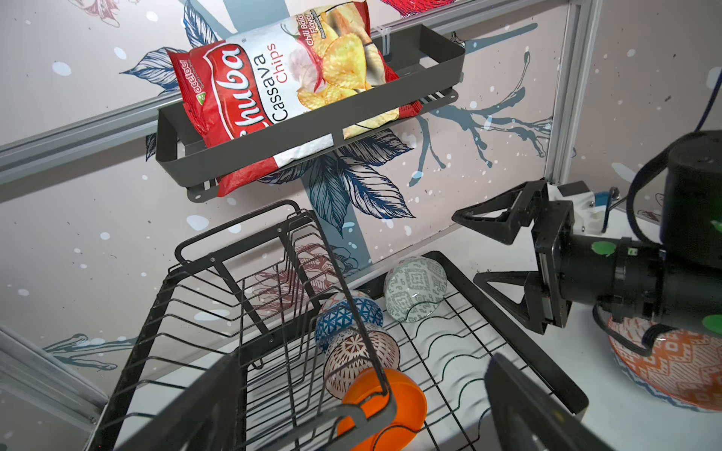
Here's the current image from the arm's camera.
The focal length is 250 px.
Estimate the camera's range to the patterned bowl @ 414,284. Use cm. -> 49.0 centimetres
Estimate the camera's range to the orange bowl @ 395,437. Use cm. -> 32.2 centimetres
What's the actual width across the patterned bowl @ 414,284 (cm)? -> 11.4 centimetres
What's the as-the-crow-flies distance from the orange bowl @ 395,437 to the patterned bowl @ 414,284 (cm)? -> 22.9 centimetres
